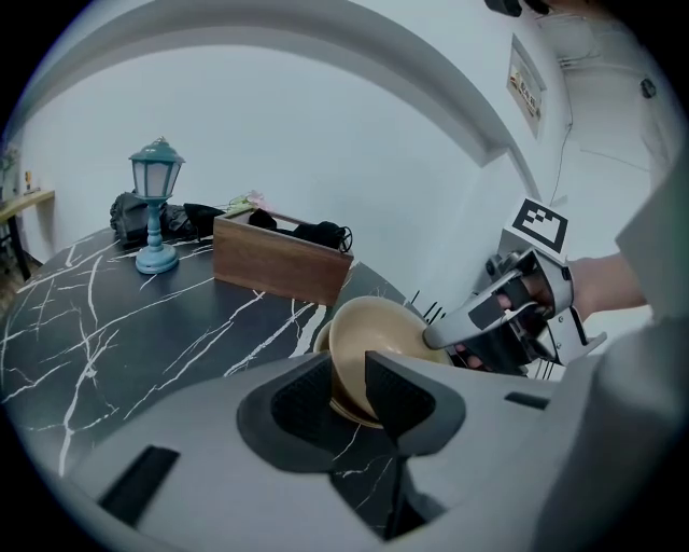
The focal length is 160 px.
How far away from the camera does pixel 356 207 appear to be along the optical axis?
0.580m

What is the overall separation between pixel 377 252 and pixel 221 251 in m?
0.596

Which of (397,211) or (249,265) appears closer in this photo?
(249,265)

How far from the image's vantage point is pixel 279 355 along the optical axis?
158 mm

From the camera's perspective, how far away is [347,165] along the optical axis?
1.629 ft

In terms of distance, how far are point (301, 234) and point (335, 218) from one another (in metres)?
0.367

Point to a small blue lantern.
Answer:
(158, 204)

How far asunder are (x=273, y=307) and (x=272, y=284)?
1.43 inches

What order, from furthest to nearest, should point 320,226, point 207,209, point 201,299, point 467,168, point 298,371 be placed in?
point 467,168 → point 207,209 → point 320,226 → point 201,299 → point 298,371

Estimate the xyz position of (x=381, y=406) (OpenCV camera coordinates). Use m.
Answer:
(0.023, 0.087, 0.087)

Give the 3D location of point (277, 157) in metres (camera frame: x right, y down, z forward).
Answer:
(-0.221, -0.367, 0.432)

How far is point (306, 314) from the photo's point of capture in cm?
22.9

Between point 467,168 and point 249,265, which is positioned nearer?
point 249,265

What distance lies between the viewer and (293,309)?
0.749 ft

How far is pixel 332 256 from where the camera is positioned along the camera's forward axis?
0.724 ft

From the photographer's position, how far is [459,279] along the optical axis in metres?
0.862

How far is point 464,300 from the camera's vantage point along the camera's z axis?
3.160 ft

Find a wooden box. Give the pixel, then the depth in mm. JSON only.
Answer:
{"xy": [283, 259], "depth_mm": 213}
